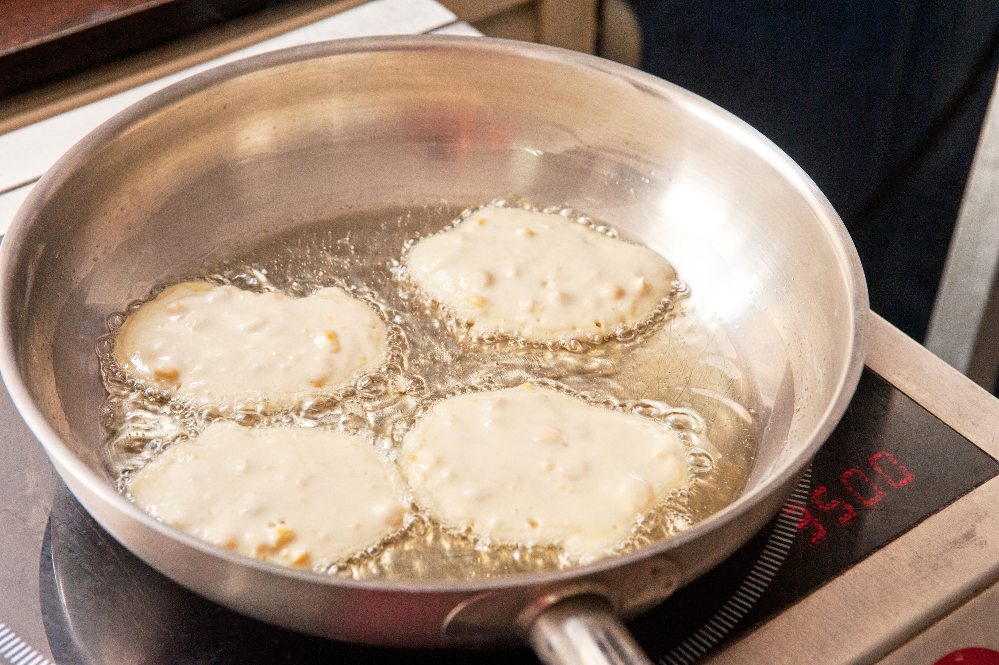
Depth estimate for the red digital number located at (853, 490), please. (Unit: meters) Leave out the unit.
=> 0.466
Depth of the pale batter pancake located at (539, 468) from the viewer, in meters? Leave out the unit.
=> 0.470
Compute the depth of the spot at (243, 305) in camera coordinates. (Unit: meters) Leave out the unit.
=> 0.528
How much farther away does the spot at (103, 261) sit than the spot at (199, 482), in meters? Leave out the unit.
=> 0.074
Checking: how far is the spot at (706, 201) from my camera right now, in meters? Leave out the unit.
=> 0.572
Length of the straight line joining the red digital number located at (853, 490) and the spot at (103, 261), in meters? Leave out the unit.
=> 0.304
